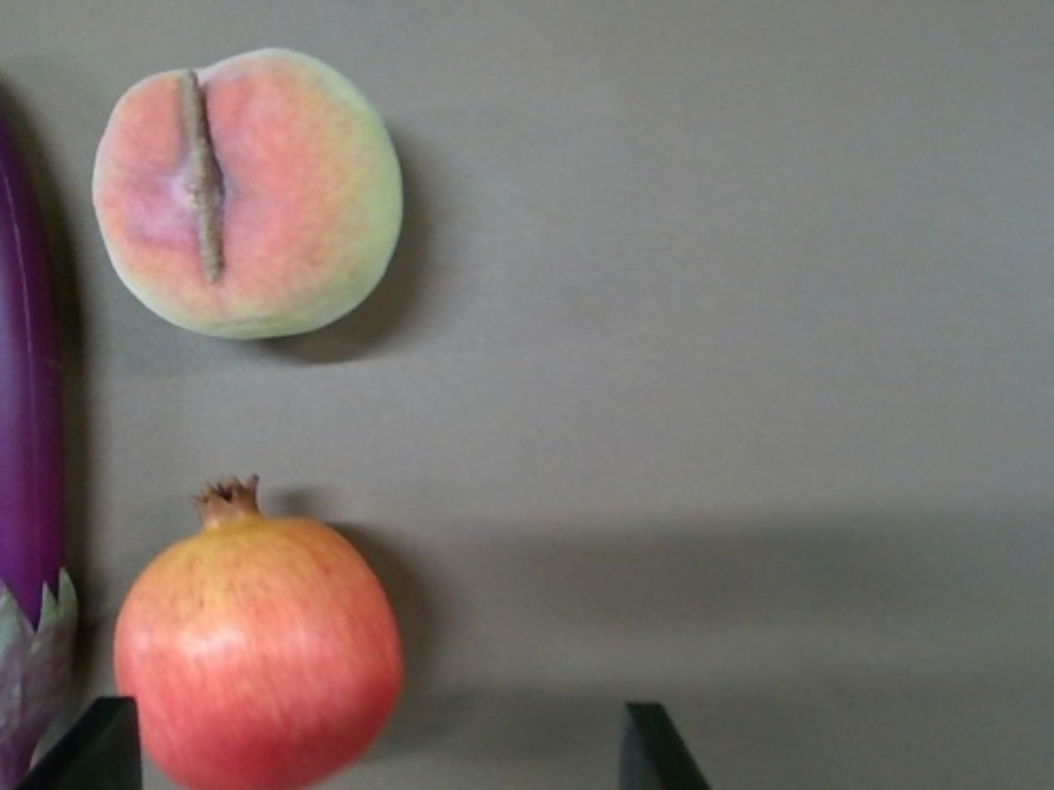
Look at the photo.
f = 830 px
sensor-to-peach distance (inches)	8.0
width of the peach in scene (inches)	3.1
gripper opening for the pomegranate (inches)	3.1
